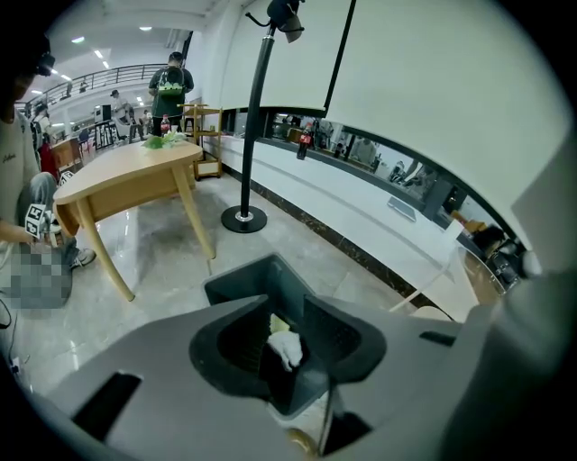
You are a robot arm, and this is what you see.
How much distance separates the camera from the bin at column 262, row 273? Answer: 31.5 cm
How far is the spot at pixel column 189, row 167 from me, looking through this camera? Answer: 34.3 cm
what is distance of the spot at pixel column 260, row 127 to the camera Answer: 127.1 cm
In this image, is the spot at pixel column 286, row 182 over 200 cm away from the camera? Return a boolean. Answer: false
